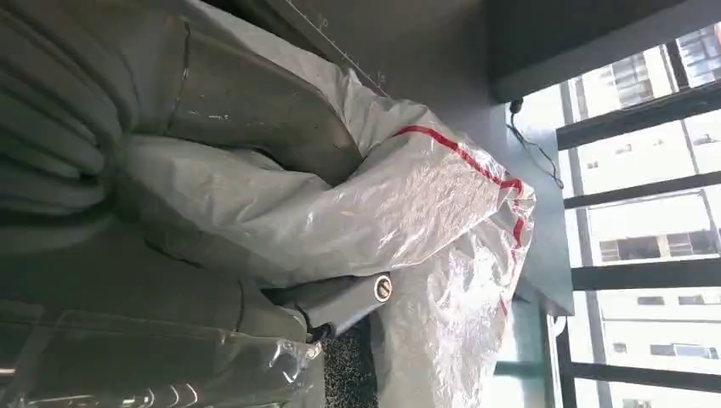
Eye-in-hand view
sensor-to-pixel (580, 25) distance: 32.7 cm
